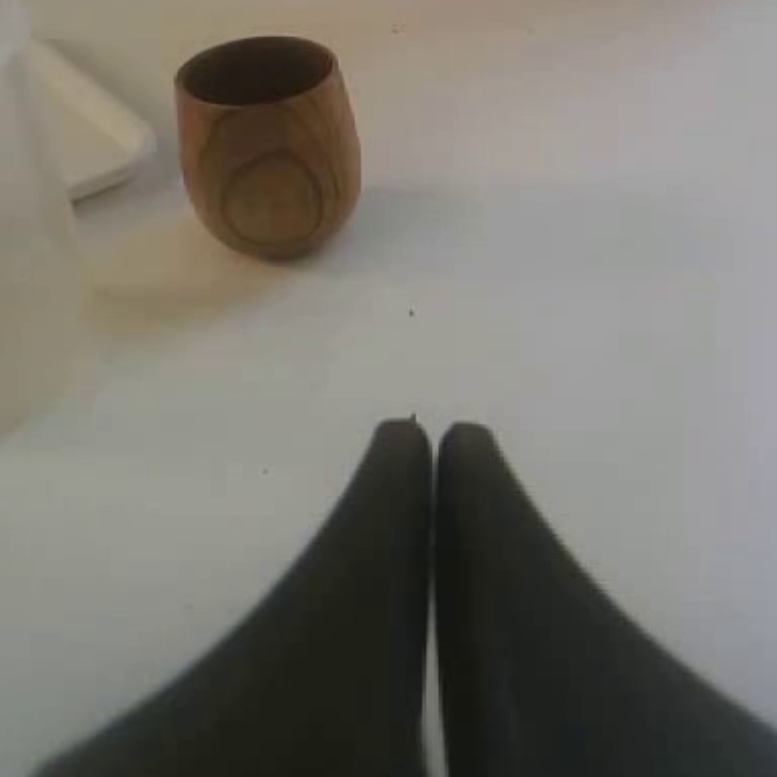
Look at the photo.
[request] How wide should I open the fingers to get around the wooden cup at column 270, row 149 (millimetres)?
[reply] I'd estimate 79 millimetres.
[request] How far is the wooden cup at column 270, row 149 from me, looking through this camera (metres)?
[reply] I'd say 0.42 metres.
